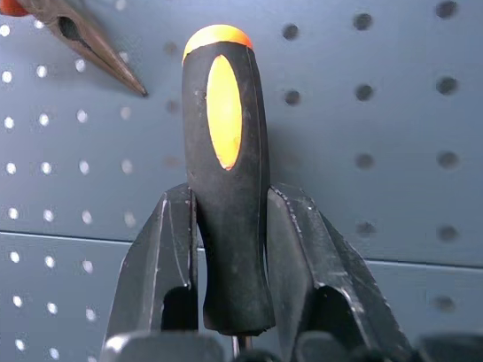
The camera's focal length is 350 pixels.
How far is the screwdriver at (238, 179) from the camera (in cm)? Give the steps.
Actual size ≈ 2.1 cm
Endpoints: (187, 183), (269, 178)
Apparent size = √((269 − 187)² + (183 − 178)²) = 82 px
Distance = focal length × actual size ÷ apparent size = 350 × 2.1 ÷ 82 = 9.0 cm
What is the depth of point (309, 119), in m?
0.128
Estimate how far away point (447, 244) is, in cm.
11.4
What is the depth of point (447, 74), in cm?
11.2
